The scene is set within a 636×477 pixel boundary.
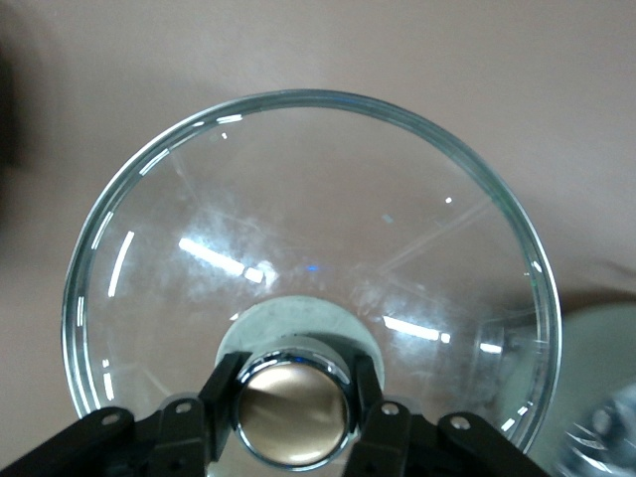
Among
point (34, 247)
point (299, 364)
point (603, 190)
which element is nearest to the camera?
point (299, 364)

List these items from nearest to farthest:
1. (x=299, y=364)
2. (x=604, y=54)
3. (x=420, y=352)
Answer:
(x=299, y=364), (x=420, y=352), (x=604, y=54)

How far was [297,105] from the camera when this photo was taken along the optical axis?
18.1 cm

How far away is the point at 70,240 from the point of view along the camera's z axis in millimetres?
506

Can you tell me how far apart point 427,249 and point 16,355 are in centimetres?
61.5

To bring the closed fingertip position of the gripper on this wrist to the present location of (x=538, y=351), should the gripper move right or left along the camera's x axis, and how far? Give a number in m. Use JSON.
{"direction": "right", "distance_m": 0.114}

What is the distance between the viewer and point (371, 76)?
15.74 inches

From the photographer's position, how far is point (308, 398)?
135mm

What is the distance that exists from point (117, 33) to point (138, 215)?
348mm

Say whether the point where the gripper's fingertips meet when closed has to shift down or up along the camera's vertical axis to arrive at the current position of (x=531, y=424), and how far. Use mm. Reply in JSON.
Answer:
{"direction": "down", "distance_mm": 27}

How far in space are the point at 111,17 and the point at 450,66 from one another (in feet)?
1.221

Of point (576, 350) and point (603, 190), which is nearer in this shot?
point (576, 350)

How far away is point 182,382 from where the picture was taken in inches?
8.70

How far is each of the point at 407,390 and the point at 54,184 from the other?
48.9cm

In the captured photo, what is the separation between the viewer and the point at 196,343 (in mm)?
223

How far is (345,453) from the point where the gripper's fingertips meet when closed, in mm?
49

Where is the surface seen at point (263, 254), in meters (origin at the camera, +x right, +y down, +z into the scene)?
(-0.031, 0.007, 0.210)

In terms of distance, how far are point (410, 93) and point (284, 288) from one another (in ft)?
0.820

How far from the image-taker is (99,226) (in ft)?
0.606

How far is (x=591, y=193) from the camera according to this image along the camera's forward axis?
395 millimetres

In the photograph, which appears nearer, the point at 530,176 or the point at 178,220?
the point at 178,220

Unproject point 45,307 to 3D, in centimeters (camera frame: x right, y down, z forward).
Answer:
(-39.1, 9.2, 54.0)

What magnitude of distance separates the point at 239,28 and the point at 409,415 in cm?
42.0

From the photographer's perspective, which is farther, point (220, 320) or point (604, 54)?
point (604, 54)

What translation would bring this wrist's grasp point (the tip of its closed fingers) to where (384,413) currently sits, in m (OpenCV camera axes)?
(0.029, -0.011, -0.050)

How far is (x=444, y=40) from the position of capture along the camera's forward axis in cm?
38.1

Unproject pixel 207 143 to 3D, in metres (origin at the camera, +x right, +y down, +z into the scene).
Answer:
(-0.057, -0.050, 0.194)
